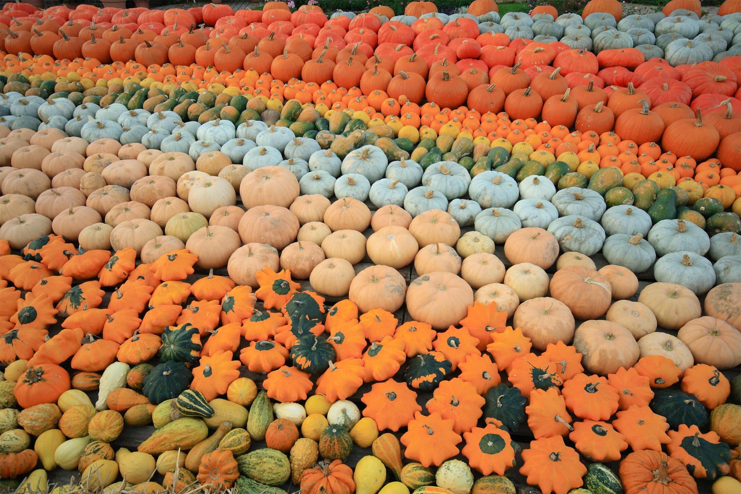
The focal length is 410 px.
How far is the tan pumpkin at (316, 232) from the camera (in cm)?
394.7
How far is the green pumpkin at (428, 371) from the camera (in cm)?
279.5
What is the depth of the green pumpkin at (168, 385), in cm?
274.0
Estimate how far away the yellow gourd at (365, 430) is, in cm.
253.5
